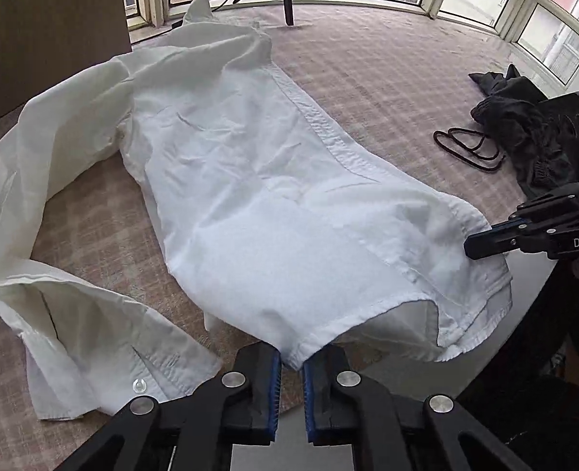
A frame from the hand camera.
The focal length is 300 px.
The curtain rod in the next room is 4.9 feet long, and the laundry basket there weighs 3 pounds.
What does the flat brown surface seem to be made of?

It seems to be made of wood or a wood-look material.

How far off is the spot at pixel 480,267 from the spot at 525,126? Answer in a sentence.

The Euclidean distance from the spot at 525,126 to the spot at pixel 480,267 measures 0.320 m.

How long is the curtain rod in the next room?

4.9 feet

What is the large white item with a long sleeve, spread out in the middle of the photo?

a white shirt

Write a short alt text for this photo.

A white shirt lies spread on a brown tabletop, with black gripper parts at the edges of the view.

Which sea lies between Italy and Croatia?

The Adriatic Sea lies between Italy and Croatia.

